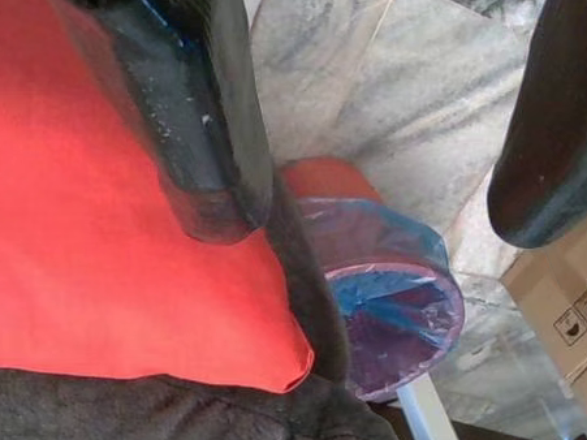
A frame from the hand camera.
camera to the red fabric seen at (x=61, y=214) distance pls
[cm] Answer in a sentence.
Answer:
Seen from the camera, the red fabric seen at (x=61, y=214) lies at a depth of 14.4 cm.
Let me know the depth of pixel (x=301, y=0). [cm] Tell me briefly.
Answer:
In camera coordinates, pixel (x=301, y=0) has a depth of 60.0 cm.
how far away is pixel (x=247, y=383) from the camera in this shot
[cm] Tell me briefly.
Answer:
The z-distance from the camera to pixel (x=247, y=383) is 17.7 cm.
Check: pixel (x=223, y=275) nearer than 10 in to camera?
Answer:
Yes.
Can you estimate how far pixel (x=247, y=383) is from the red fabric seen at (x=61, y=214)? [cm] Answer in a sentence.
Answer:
The distance from the red fabric seen at (x=61, y=214) to pixel (x=247, y=383) is 8.2 cm.
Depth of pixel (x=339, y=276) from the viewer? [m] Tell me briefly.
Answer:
From the lens, pixel (x=339, y=276) is about 0.524 m away.
